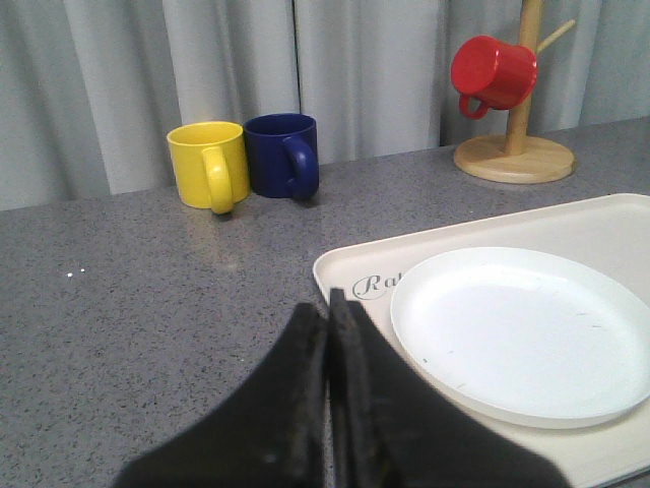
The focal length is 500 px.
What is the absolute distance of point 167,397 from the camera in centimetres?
33.8

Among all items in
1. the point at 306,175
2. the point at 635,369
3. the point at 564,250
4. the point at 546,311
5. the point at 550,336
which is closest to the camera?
the point at 635,369

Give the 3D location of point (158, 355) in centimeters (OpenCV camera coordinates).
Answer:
(-12.5, 10.0, 37.5)

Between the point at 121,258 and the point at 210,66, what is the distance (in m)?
0.257

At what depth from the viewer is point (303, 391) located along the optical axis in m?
0.076

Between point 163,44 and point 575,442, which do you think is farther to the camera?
point 163,44

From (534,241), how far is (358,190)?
0.708 feet

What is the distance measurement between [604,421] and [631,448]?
0.065 ft

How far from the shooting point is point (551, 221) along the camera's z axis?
514 millimetres

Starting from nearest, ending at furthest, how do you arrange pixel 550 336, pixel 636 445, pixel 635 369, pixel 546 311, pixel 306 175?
1. pixel 636 445
2. pixel 635 369
3. pixel 550 336
4. pixel 546 311
5. pixel 306 175

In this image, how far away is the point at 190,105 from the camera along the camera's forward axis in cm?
61.6

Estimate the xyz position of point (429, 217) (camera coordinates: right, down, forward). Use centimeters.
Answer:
(11.2, -0.5, 54.3)

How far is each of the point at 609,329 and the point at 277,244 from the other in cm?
29.8

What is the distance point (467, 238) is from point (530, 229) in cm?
6.6

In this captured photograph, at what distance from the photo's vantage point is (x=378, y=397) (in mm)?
73

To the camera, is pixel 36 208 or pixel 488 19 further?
pixel 488 19

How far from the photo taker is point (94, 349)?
1.266 feet

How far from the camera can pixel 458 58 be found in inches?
22.37

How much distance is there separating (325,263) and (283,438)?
15.69 inches

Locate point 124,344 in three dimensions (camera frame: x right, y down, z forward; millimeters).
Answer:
(-156, 95, 389)

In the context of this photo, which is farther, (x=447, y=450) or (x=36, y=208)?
(x=36, y=208)

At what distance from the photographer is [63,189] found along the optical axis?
651 mm

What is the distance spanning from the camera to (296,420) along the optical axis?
0.221 feet
